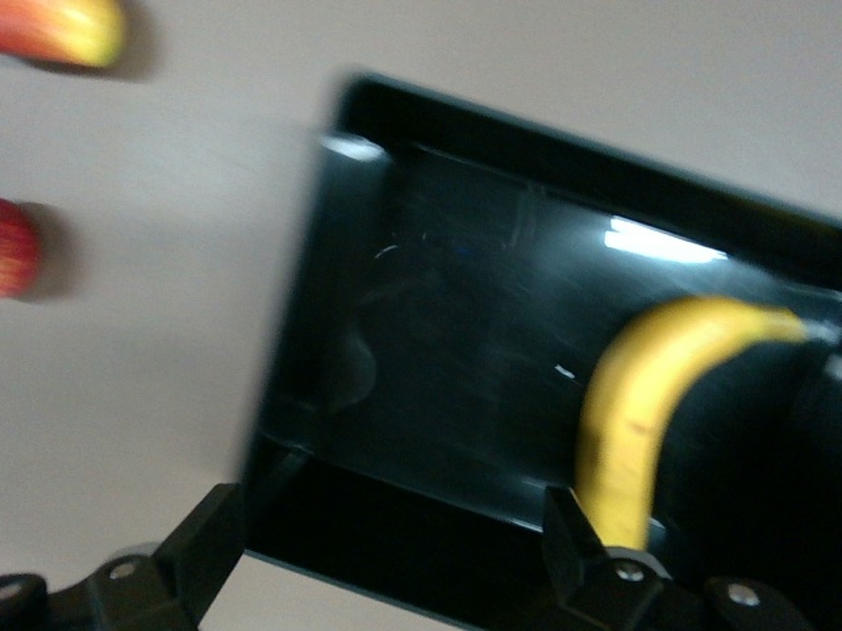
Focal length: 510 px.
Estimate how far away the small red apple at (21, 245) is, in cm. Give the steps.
True size ≈ 5.8 cm
Endpoints: (21, 208), (21, 295)
Size in the image = 295 - 208 = 87 px
Distance = focal length * true size / size in the image = 510 * 5.8 / 87 = 34.0 cm
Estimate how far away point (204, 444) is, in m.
0.367
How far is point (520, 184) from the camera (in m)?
0.315
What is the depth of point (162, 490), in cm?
37.6
